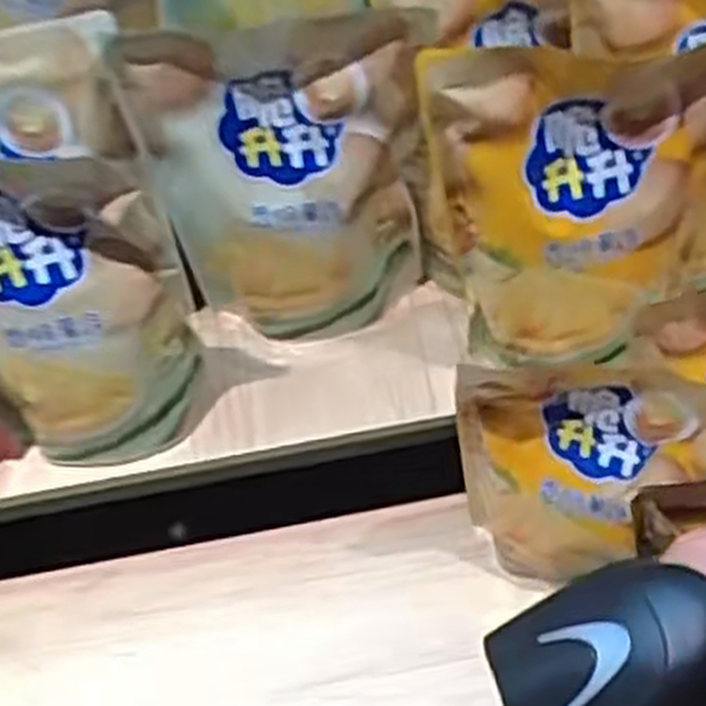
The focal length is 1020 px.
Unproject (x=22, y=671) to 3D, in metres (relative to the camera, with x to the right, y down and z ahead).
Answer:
(-0.267, 0.257, 0.815)

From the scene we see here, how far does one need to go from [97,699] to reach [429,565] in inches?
11.27

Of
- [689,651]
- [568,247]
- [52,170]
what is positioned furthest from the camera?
[568,247]

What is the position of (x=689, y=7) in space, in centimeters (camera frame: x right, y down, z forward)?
(21.0, -21.5, 64.7)

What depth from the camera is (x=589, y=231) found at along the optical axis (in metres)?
0.668

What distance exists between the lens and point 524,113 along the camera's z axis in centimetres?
62.2

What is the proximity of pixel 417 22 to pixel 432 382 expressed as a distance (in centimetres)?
26.5

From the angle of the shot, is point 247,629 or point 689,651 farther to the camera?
point 247,629

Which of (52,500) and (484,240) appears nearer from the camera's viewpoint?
(484,240)

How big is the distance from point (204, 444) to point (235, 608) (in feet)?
0.510

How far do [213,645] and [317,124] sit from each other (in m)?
0.417

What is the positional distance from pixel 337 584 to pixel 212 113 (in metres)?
0.382

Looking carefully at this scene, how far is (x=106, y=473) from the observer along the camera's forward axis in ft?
2.540

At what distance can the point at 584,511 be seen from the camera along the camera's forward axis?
716mm

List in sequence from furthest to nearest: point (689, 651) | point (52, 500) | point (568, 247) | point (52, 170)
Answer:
point (52, 500), point (568, 247), point (52, 170), point (689, 651)

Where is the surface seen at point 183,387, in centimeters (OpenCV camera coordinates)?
(-12.1, 2.6, 73.4)

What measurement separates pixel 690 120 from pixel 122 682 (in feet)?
1.935

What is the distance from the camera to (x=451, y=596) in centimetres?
81.2

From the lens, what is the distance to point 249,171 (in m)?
0.710

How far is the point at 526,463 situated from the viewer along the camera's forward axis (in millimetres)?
723

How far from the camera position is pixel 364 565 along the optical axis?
0.834 m

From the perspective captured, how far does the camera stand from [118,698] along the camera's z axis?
79.4 cm

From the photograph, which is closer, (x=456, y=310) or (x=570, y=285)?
(x=570, y=285)
